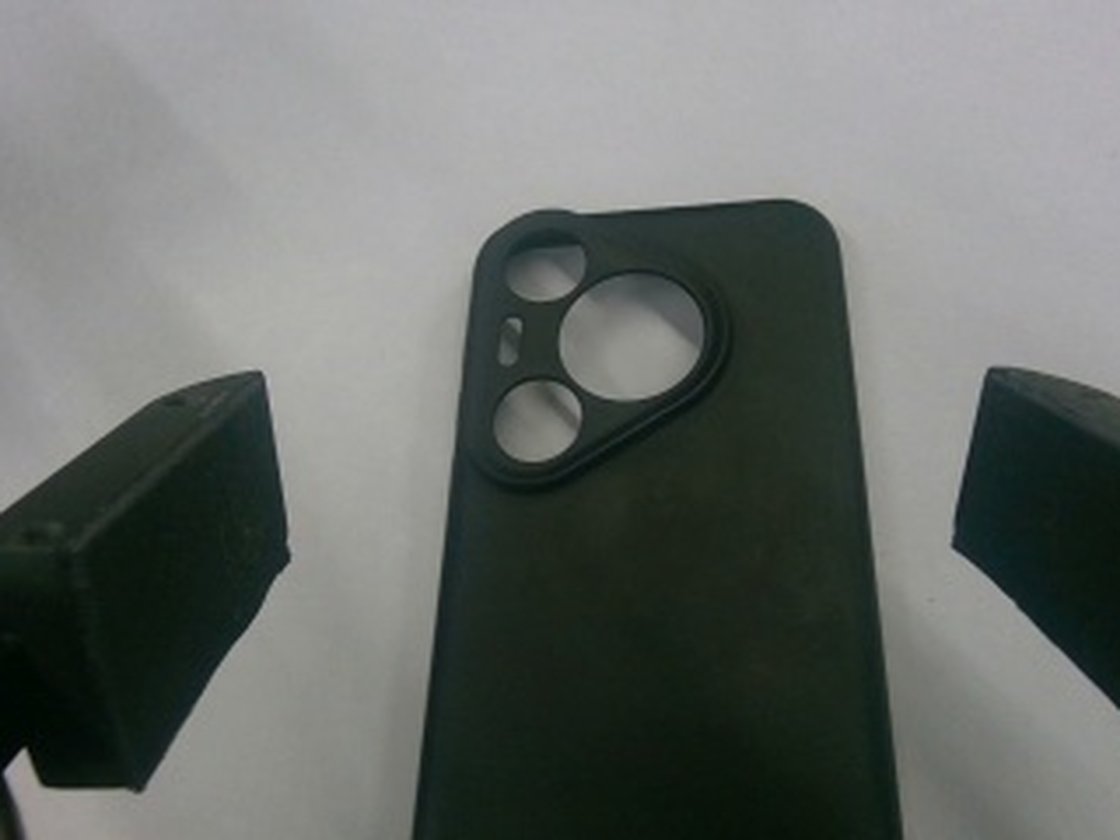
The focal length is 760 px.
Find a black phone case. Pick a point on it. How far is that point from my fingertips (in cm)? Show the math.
Where the fingertips would meet: at (626, 463), depth ~ 11.2 cm
Black phone case: at (656, 698), depth ~ 12.6 cm
Forward = object depth - fingertip depth = 12.6 - 11.2 = 1.4 cm
Right of the fingertips ~ 0.6 cm
Down from the fingertips ~ 4.0 cm
Straight-line distance = sqrt(forward**2 + right**2 + down**2) = sqrt(1.4**2 + 0.6**2 + 4.0**2) = 4.3 cm
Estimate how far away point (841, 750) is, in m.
0.12
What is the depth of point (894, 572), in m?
0.14
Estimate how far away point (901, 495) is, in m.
0.14
